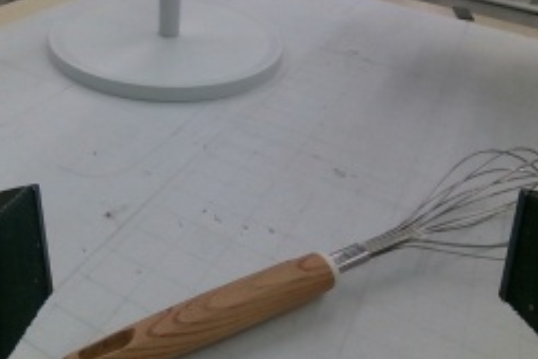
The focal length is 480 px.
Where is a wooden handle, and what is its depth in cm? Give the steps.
Pixel: (267, 294)
Endpoints: (189, 301), (207, 344)
Size in the image = sqrt((207 - 189)^2 + (344 - 301)^2) = 47 px
True size ≈ 1.9 cm
Depth = focal length * true size / size in the image = 480 * 1.9 / 47 = 19.4 cm
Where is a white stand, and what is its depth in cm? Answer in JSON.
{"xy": [200, 53], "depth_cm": 40.8}
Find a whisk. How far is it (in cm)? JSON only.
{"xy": [477, 191], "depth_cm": 31.0}
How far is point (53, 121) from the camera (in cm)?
33.0
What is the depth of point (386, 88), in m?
0.414
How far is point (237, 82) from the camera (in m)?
0.375
